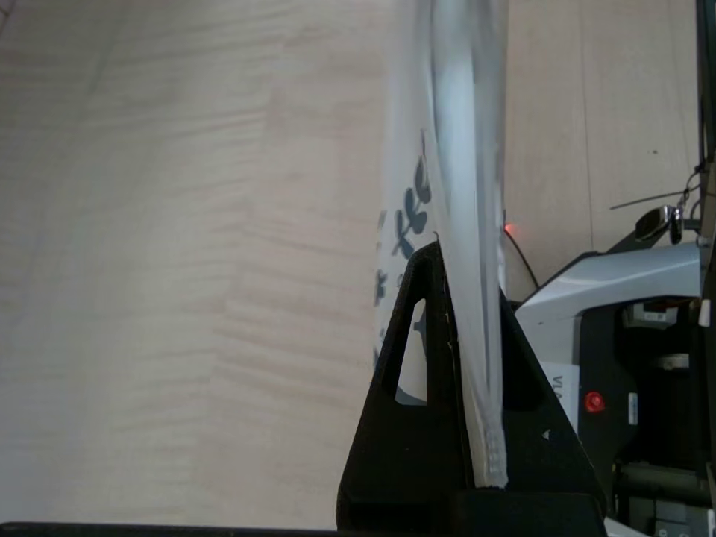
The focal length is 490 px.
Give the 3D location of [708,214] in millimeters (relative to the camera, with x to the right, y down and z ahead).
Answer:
(285, -44, 367)

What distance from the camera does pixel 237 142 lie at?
0.282 m

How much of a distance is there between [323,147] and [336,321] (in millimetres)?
97

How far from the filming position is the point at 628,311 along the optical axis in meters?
0.744

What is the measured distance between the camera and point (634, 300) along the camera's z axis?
2.271ft

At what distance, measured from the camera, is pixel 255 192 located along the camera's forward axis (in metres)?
0.267

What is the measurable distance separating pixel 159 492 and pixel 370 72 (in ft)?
0.781

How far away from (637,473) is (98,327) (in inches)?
28.07

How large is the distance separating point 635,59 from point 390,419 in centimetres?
130.0

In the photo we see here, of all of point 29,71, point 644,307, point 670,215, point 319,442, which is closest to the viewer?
point 319,442

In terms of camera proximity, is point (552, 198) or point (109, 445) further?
point (552, 198)

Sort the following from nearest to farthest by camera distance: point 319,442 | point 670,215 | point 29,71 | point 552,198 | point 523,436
point 523,436, point 319,442, point 29,71, point 670,215, point 552,198

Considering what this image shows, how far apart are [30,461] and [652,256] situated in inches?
29.28

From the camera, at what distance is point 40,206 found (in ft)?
1.004

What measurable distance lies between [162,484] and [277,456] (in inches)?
2.19

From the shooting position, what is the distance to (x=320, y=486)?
0.206 meters

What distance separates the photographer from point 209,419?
0.230m

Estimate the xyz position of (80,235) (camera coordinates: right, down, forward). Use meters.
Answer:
(-0.156, -0.019, 0.290)

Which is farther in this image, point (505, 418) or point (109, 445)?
point (109, 445)

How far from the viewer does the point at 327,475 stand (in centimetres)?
20.7

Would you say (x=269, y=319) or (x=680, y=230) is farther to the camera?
(x=680, y=230)

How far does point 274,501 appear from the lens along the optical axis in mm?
209

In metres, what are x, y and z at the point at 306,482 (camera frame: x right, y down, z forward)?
(-0.022, 0.092, 0.208)
